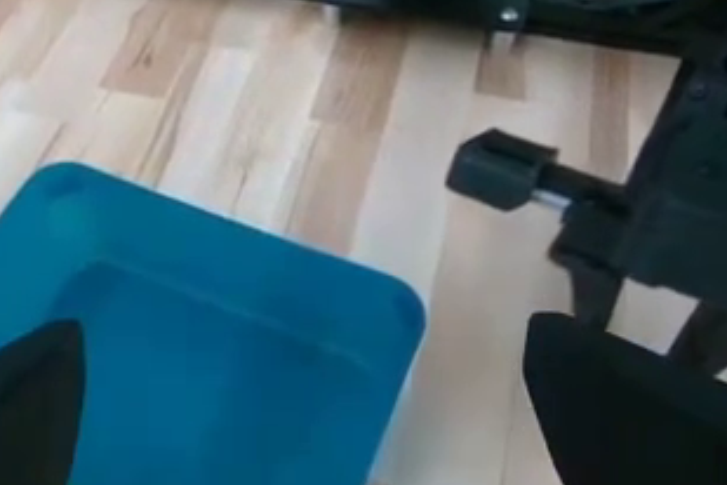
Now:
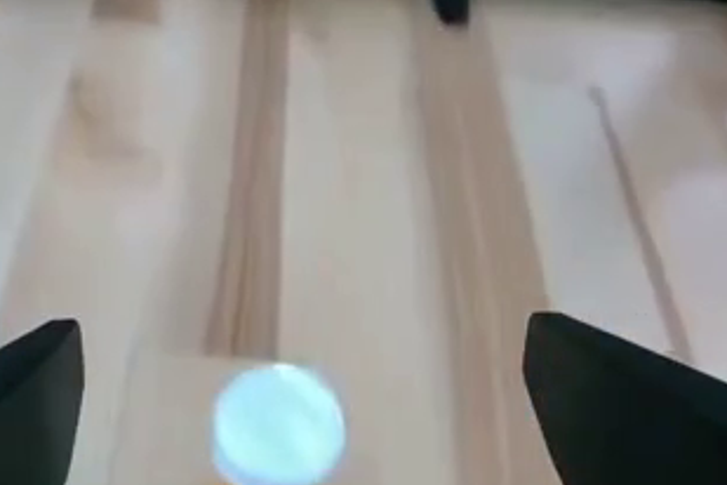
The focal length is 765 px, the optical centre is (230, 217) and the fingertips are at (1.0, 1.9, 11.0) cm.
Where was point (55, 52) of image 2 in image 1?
[450, 117]
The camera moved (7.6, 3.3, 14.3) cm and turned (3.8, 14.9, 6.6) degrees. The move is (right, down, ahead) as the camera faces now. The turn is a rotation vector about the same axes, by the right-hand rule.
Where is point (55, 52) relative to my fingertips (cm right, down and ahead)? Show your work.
Same point in image 1: (450, 117)
Lens distortion: small
Corrected for the turn = (450, 117) rotated by (-3.8, -14.9, -6.6) degrees = (235, 159)
Disparity in x = 235 − 55 = 180 px
Pixels from centre = 235 − 230 = 5 px
Depth = (focal length × move right − pixels from centre × move ahead) / disparity = (765 × 7.6 − 5 × 14.3) / 180 = (5814 − 71.5) / 180 = 5742.5 / 180 = 31.9 cm
Right of the camera = (x − centre x) × depth / focal length = (55 − 230) × 31.9 / 765 = -7.3 cm
Down from the camera = (y − centre y) × depth / focal length = (52 − 217) × 31.9 / 765 = -6.9 cm
From the fingertips = (right, down, depth) − fingertips = (-7.3, -6.9, 31.9) − (1.0, 1.9, 11.0) = (-8.3, -8.8, 20.9) cm
Would the fingertips close on that exact spot? no
